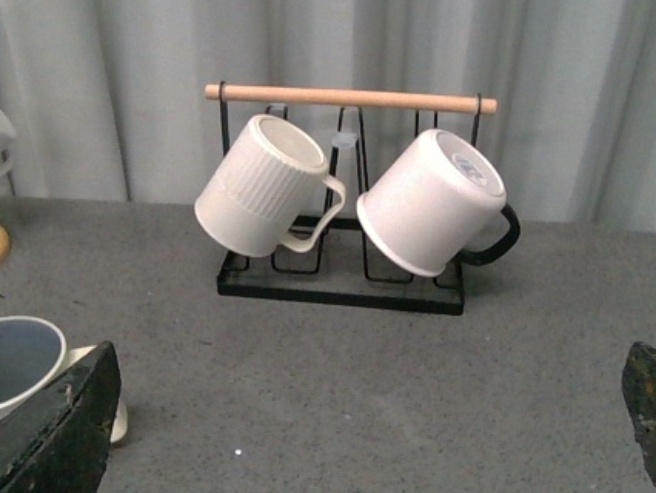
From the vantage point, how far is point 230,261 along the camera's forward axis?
0.59m

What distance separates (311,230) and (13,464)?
518 mm

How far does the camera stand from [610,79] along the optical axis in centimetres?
60.8

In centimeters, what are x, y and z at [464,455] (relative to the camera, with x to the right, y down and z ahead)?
(9.2, 14.2, 42.5)

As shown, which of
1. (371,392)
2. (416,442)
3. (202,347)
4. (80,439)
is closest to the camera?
(80,439)

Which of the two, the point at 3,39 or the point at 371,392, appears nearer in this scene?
the point at 371,392

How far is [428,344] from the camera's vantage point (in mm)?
518

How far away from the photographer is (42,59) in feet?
2.00

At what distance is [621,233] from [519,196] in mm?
114

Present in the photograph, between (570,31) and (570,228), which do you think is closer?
(570,31)

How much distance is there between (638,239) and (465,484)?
1.284 ft

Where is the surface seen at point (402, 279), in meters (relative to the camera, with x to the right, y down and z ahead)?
(0.070, 0.031, 0.581)

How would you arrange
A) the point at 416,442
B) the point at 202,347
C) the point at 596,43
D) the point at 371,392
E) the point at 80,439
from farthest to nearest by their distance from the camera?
the point at 596,43 > the point at 202,347 > the point at 371,392 > the point at 416,442 > the point at 80,439

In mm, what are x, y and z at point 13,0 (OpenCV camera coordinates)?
(-304, -237, 569)

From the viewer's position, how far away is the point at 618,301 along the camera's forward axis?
1.882 feet

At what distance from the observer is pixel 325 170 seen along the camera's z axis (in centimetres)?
50.2

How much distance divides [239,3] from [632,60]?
402 millimetres

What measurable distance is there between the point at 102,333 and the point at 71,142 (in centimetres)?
25.9

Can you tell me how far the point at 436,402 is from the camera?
463 millimetres

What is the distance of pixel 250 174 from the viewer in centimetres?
48.2

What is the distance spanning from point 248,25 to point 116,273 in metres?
0.28

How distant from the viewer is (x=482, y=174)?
48.3 centimetres
